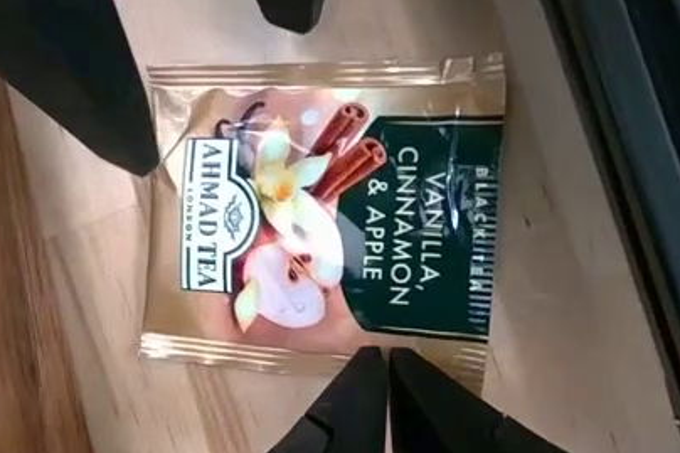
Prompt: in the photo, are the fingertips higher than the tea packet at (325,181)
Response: No.

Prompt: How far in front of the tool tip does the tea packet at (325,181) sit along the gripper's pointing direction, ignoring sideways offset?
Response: 13 mm more.

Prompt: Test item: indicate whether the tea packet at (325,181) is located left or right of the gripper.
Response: Left, I think.

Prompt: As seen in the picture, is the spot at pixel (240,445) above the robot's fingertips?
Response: No.

